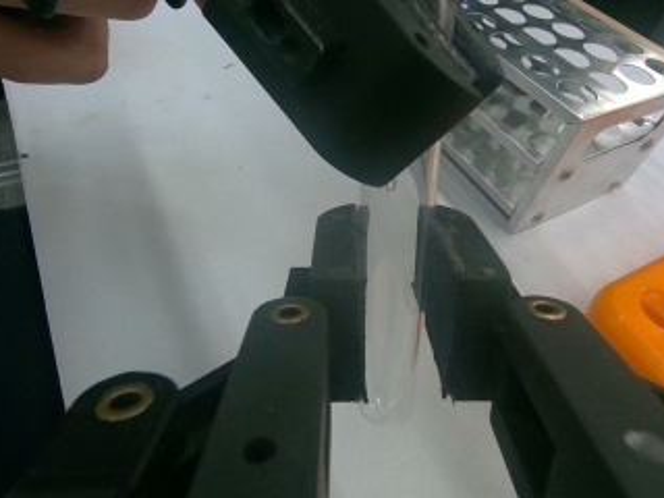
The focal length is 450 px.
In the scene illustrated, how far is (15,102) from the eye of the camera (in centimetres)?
27.0

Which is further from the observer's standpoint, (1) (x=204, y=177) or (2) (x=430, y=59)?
(1) (x=204, y=177)

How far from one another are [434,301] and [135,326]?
14.3cm

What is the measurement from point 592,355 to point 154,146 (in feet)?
0.816

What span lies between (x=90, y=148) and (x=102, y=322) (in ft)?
0.369

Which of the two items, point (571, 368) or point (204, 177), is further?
point (204, 177)

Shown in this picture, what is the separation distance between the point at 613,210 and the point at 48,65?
282 millimetres

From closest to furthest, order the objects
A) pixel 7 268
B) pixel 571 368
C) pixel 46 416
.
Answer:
pixel 571 368
pixel 46 416
pixel 7 268

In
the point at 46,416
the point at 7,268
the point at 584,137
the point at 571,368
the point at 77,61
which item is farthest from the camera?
the point at 7,268

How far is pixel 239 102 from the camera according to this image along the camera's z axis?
0.950ft

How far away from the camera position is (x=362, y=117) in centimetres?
6.8

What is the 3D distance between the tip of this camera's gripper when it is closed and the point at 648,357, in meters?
0.100

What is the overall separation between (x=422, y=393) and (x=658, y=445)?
13.7cm

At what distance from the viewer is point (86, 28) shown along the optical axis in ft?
0.429

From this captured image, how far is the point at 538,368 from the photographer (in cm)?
6.1

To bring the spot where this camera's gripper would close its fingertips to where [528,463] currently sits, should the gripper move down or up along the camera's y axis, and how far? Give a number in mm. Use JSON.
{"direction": "down", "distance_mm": 26}

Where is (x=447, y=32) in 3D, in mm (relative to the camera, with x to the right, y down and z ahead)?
(20, -37, 75)

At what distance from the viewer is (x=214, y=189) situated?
240 millimetres

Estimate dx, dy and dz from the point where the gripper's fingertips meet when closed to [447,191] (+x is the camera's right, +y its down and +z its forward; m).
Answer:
(0.051, -0.039, 0.145)

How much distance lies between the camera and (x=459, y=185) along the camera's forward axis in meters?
0.260

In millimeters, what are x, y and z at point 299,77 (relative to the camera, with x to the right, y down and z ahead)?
(-5, -26, 68)

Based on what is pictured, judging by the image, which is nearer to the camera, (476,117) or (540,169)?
(540,169)

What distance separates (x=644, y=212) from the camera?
0.262 meters

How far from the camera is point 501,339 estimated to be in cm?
7.4

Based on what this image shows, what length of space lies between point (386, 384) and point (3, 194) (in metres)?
1.258

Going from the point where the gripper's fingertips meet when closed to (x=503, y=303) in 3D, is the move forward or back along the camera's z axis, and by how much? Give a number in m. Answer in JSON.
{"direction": "back", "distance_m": 0.036}

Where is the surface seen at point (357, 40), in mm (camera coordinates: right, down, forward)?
(4, -29, 63)
